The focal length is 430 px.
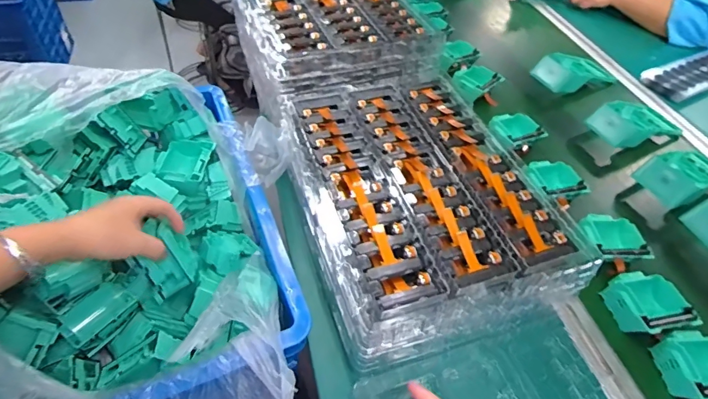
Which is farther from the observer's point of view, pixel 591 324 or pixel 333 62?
pixel 333 62

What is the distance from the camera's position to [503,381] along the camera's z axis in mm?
469

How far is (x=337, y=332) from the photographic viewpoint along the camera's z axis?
0.49 meters

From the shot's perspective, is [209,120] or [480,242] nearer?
[480,242]

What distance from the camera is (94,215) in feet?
1.36

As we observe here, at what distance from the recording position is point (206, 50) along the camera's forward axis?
1.74m

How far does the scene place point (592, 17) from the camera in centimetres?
117.0

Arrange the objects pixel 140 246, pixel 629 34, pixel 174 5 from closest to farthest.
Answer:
1. pixel 140 246
2. pixel 629 34
3. pixel 174 5

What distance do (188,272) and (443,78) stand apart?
47.3 centimetres

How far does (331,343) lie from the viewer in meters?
0.49

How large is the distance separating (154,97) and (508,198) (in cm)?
48.7

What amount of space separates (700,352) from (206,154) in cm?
67.9

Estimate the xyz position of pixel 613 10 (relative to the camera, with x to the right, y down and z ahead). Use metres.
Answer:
(0.683, -0.498, 1.136)

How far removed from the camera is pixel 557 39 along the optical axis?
1158mm

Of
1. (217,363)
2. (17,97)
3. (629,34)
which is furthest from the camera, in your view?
(629,34)

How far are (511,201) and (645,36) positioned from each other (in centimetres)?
93.0

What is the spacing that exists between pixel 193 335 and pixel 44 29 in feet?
6.24

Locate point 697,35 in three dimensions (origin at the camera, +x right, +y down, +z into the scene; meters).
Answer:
(0.830, -0.396, 1.044)

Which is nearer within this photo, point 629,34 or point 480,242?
point 480,242

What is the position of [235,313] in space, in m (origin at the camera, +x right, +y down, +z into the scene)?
(-0.115, 0.111, 0.419)

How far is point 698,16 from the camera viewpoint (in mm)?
1027

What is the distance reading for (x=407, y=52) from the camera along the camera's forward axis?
672mm

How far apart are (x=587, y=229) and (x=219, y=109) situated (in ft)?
1.88
